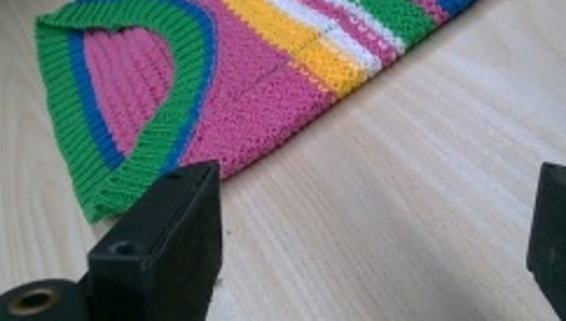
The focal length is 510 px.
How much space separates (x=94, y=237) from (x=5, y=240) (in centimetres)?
4.6

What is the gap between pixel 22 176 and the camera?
0.235m

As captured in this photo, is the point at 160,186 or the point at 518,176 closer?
the point at 160,186

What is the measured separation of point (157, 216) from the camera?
7.9 cm

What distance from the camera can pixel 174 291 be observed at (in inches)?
2.96

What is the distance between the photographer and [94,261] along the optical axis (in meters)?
0.068

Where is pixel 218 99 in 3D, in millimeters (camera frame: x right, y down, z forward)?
(-24, -23, 199)

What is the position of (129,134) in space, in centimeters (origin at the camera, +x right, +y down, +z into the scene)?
(-6.2, -1.1, 21.3)

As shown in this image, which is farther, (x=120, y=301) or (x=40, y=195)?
(x=40, y=195)

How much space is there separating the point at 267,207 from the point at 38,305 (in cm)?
11.1

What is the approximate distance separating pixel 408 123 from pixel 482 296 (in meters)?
0.063

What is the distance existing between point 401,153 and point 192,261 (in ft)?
0.330

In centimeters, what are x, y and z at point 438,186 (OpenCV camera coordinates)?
(4.9, 0.8, 15.5)

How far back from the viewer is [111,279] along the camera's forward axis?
68 mm

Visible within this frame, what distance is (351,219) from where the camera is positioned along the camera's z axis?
16.1 cm

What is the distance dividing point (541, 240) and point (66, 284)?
80 millimetres

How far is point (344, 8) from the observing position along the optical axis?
0.197 metres

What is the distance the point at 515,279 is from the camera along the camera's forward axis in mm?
133

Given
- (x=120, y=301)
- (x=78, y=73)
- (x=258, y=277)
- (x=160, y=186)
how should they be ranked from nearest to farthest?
1. (x=120, y=301)
2. (x=160, y=186)
3. (x=258, y=277)
4. (x=78, y=73)

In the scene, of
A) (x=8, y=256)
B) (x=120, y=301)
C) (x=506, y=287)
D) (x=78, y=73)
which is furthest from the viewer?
(x=78, y=73)

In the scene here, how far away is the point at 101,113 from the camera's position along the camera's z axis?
0.751ft

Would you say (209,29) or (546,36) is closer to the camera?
(546,36)

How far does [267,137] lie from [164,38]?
87 mm
